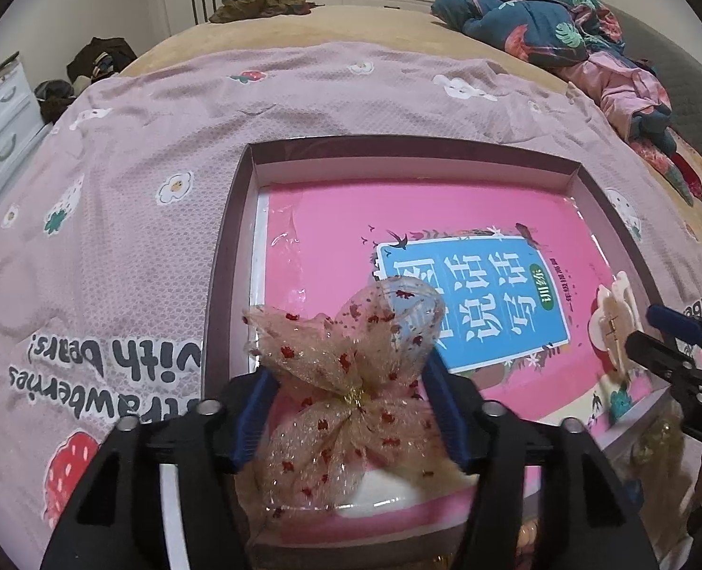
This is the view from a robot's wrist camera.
In terms of distance from the camera, does the pink book @ (331, 235) exceed the shallow box @ (227, 245)? (Y/N)

Y

Check: the spot at (464, 307) nearer than 20 centimetres to camera? (Y/N)

Y

Estimate the distance from the camera to the tulle bow @ (350, 382). I need it in cm. Number only.

10.9

In three-dimensional space, how far apart are the tulle bow @ (350, 382) and the pink book @ (331, 235) in cm? Number only.

9.8

What's the camera depth reading for the spot at (199, 184) in cm? Number only.

18.9

